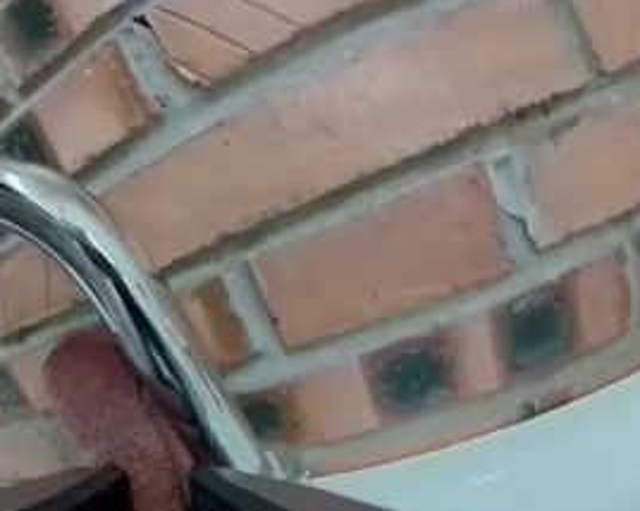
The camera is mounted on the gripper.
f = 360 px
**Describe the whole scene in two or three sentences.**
A tilted close-up shows a wall of orange-pink bricks with grey mortar, some of them marked with dark patches. A curved, shiny chrome pipe that looks like a faucet rises on the left, next to a smooth white surface at the lower right. At the bottom left, the gripper's dark jaws are around a soft-looking reddish-brown item.

**Has the faucet at pixel column 8, row 201 got more than 4.6 in of space between it and the camera? Answer yes or no.**
no

**How far does the camera sit from the spot at pixel column 495, row 433?**
7.6 in

**the spot at pixel column 333, row 330 further from lens than the spot at pixel column 297, row 72
Answer yes or no.**
yes

**Measure the straight-line distance from the spot at pixel column 297, row 72 to the faucet at pixel column 8, row 201.**
4.9 in

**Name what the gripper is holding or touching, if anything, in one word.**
Cloth

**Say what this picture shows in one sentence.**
The picture shows a gripper with a reddish-brown, cloth-like item beside a curved chrome faucet, in front of a brick-patterned wall and a white surface.

